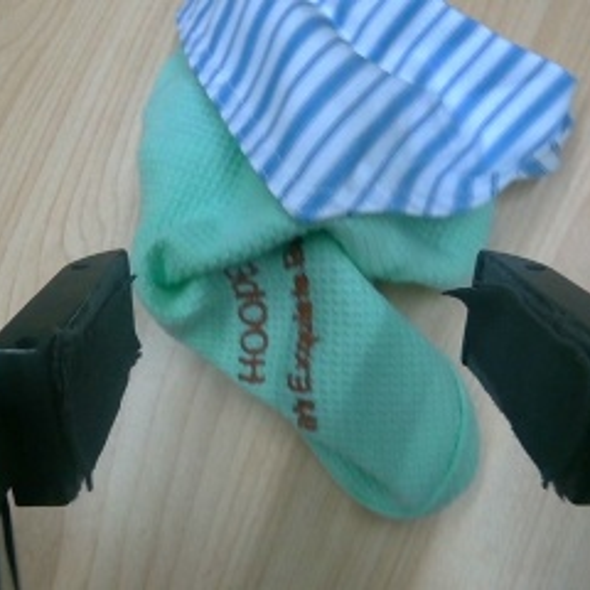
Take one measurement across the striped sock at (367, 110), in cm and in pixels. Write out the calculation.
Actual span ≈ 10.9 cm
Edge pixels: (217, 110), (571, 110)
Span in pixels = 571 - 217 = 354 px
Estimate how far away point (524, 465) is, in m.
0.15
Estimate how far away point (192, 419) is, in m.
0.17
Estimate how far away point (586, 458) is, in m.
0.07
